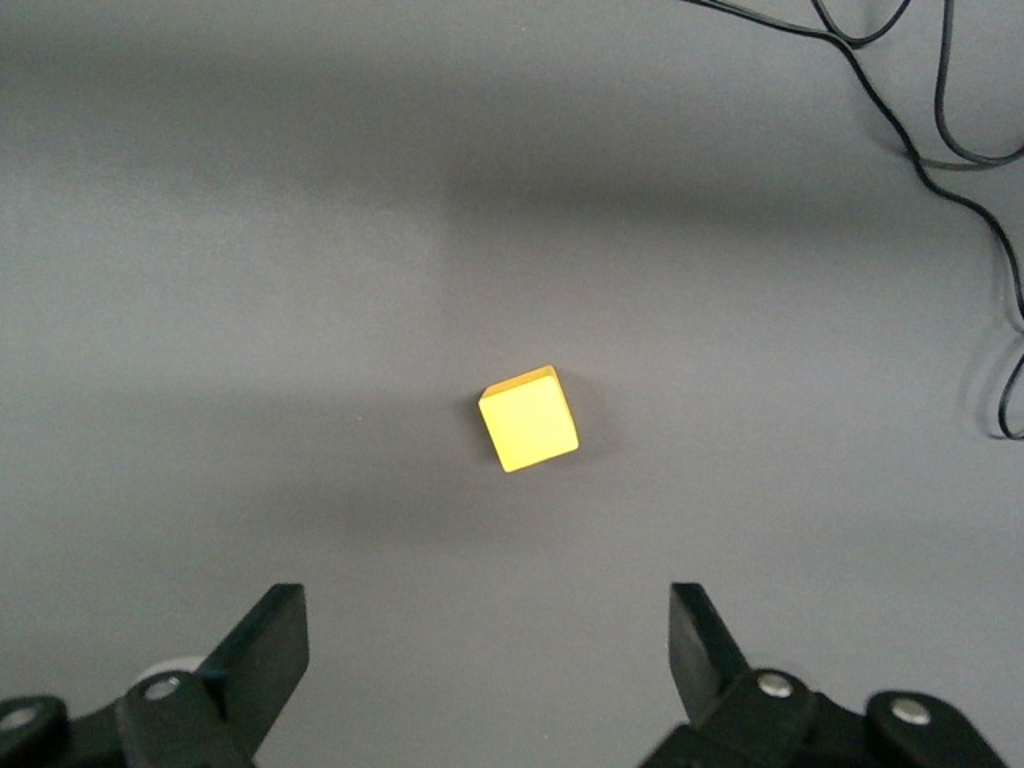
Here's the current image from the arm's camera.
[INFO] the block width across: 53 mm.
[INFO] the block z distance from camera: 388 mm.
